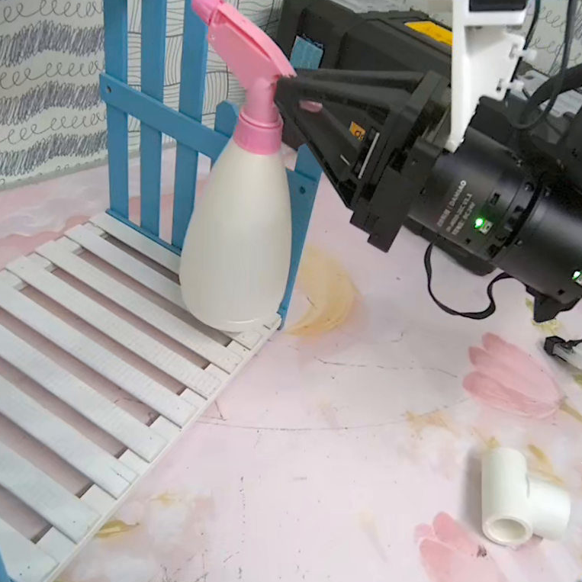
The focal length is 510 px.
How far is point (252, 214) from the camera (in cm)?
34.6
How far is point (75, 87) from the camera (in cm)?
56.8
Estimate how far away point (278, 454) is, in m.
0.394
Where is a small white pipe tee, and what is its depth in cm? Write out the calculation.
Pixel: (525, 503)
Edges: (482, 496), (569, 496)
Size in pixels = 569 − 482 = 87 px
Physical size ≈ 6.4 cm
Depth = focal length × physical size ÷ size in pixels = 510 × 6.4 ÷ 87 = 37.5 cm
